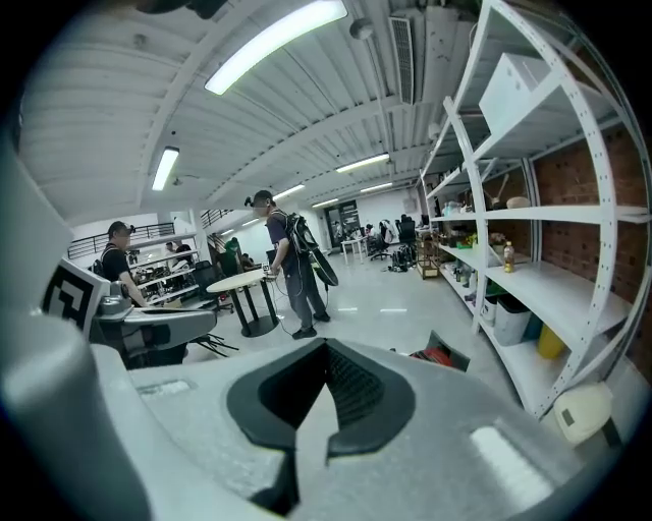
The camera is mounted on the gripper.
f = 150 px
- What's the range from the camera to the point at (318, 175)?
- Around 411 cm.
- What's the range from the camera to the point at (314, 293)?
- Around 176 cm.
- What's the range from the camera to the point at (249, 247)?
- Around 520 cm.
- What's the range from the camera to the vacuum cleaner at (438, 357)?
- Around 52 cm.
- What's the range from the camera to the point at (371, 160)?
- Around 293 cm.
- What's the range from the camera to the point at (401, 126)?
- Around 227 cm.
